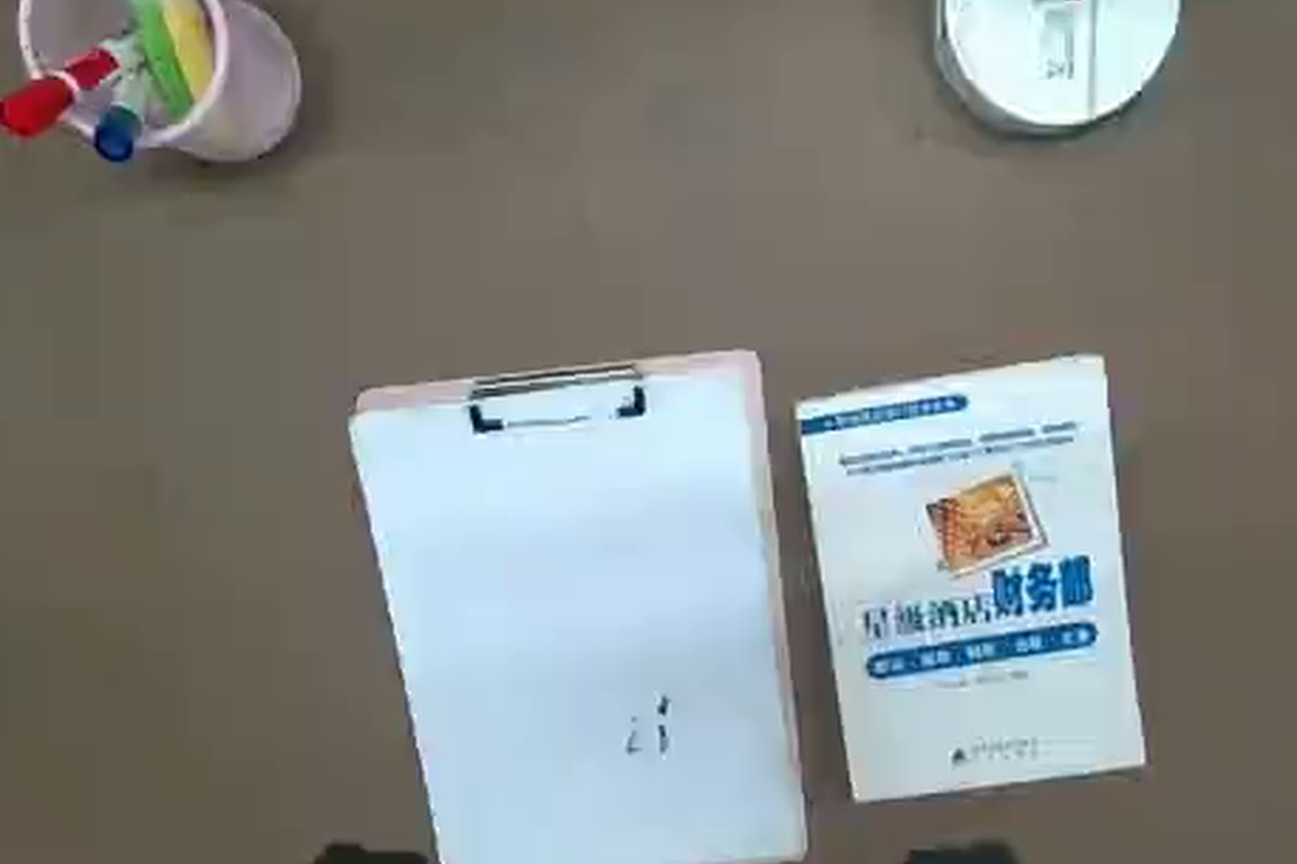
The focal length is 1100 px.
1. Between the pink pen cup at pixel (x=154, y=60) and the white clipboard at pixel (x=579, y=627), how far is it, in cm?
About 34.9cm apart.
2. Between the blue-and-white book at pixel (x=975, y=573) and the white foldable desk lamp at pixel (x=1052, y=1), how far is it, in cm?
About 29.9cm apart.
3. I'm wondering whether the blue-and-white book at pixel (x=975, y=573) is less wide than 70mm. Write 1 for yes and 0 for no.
0
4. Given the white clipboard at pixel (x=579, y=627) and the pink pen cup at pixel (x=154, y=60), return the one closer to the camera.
The pink pen cup, by the look of it.
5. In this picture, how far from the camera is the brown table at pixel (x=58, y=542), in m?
Approximately 0.618m.
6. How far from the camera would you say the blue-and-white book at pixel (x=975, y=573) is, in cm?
Looks like 62.0cm.
